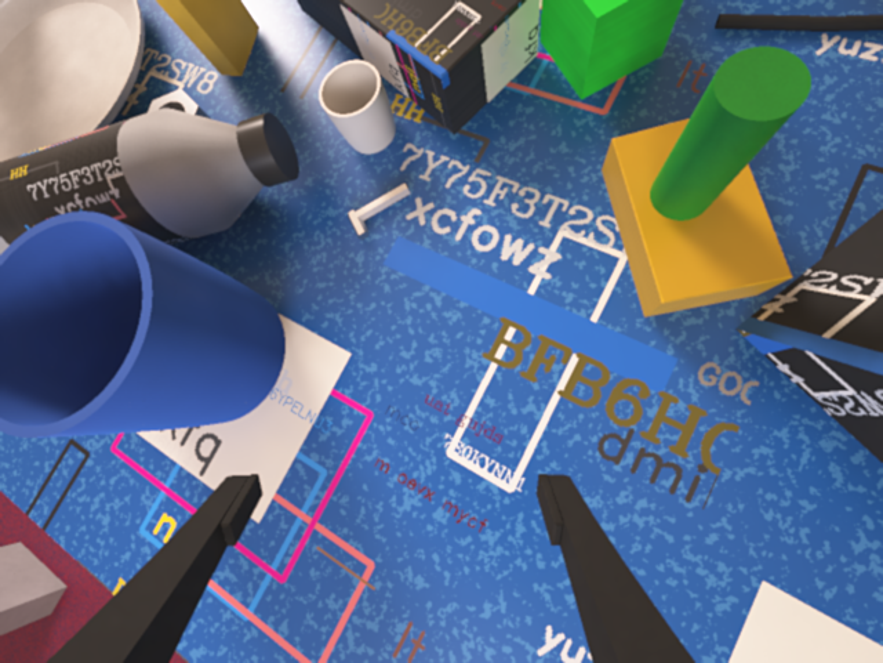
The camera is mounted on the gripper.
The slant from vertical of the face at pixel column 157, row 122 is 59°.
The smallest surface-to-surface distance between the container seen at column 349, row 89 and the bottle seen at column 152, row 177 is 0.022 meters.
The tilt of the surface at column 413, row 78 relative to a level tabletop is 90°.
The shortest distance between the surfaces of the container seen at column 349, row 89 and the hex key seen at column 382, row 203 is 0.026 meters.
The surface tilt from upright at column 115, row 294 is 1°.
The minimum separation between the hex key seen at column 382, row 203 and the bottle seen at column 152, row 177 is 0.029 meters.
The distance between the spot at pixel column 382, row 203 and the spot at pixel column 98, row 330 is 0.140 meters.
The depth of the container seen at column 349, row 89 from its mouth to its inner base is 0.028 meters.
